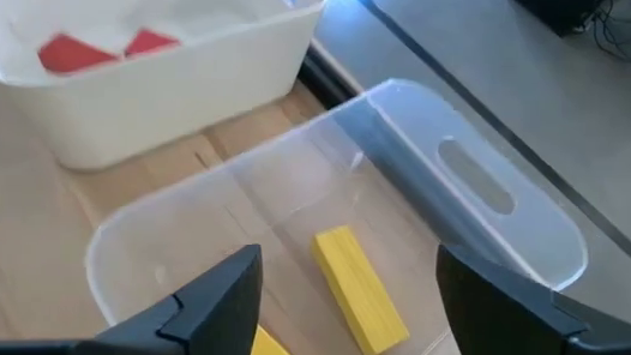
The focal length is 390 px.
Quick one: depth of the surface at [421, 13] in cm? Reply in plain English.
The surface at [421, 13] sits 202.7cm from the camera.
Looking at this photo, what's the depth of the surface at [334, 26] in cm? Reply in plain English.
The camera is separated from the surface at [334, 26] by 180.4cm.
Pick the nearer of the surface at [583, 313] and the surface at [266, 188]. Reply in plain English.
Depth-wise, of the surface at [583, 313] and the surface at [266, 188], the nearer is the surface at [583, 313].
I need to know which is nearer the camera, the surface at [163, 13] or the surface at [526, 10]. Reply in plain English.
Between the surface at [163, 13] and the surface at [526, 10], the one closer to the camera is the surface at [163, 13].
